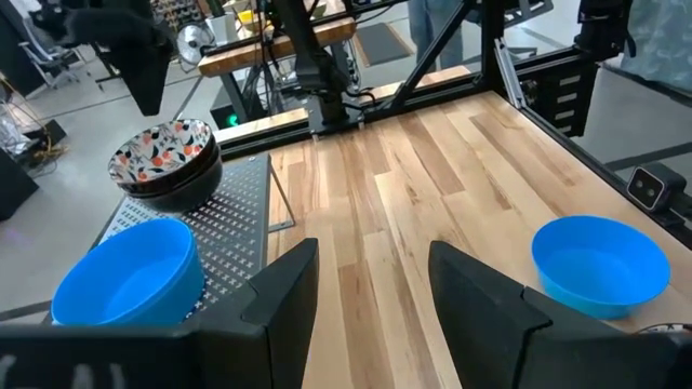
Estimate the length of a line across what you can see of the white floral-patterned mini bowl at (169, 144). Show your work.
Physical span ~ 12.5 cm
Edges: (109, 169), (211, 132)
Span in the image = sqrt((211 - 109)**2 + (169 - 132)**2) = 109 px
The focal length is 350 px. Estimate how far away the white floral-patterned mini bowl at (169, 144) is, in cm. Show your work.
Distance from the camera = focal length * physical span / span in the image = 350 * 12.5 / 109 = 40.1 cm
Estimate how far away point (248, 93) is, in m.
2.163
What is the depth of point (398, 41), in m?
3.766
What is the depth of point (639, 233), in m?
0.371
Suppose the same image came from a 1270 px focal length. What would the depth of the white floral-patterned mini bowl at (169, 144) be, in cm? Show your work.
Distance from the camera = focal length * physical span / span in the image = 1270 * 12.5 / 109 = 145.6 cm
